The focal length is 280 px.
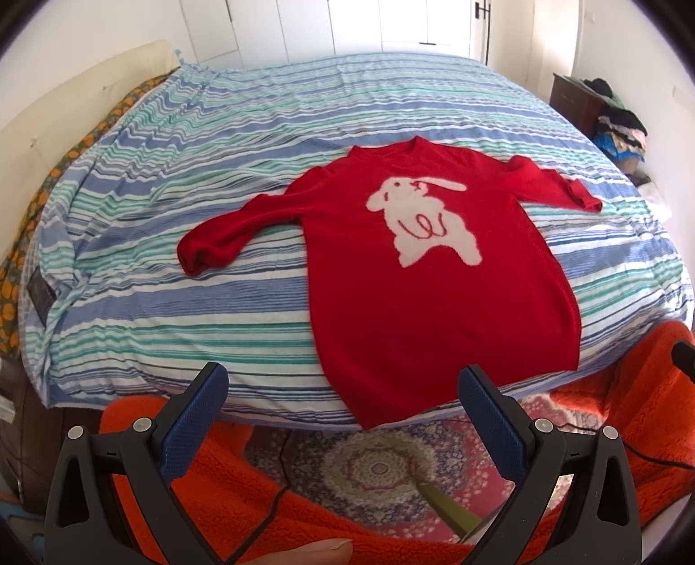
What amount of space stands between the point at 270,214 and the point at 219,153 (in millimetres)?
374

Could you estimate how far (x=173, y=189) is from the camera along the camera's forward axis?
50.6 centimetres

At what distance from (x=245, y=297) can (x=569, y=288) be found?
440mm

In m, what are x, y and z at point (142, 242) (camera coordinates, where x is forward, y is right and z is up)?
(0.439, -0.413, 0.082)

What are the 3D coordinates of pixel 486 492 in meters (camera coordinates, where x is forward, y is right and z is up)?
(0.508, 0.378, -0.560)

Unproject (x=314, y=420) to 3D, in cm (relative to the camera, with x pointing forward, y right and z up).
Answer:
(27.7, -3.6, -15.3)

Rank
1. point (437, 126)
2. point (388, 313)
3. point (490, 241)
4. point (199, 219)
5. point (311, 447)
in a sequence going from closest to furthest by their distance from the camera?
point (388, 313) → point (490, 241) → point (199, 219) → point (437, 126) → point (311, 447)

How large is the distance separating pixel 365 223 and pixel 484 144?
378 millimetres

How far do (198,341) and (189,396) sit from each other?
263 millimetres

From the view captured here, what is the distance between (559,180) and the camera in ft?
1.418

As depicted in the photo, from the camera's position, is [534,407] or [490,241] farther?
[534,407]

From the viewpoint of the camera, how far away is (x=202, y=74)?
0.933 m

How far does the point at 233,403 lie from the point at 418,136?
1.898 feet

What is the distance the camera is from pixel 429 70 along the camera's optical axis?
0.929 metres

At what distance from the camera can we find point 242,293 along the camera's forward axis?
343mm

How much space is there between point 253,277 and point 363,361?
19.0 centimetres

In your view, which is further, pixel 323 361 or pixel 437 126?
pixel 437 126

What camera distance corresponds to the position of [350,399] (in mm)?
272

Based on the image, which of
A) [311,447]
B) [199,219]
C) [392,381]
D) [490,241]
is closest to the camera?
[392,381]

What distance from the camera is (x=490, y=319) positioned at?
0.286m

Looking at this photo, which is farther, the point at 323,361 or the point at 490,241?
the point at 490,241

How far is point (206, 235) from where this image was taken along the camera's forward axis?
37.7 centimetres

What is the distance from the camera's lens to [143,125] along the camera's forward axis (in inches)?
24.80
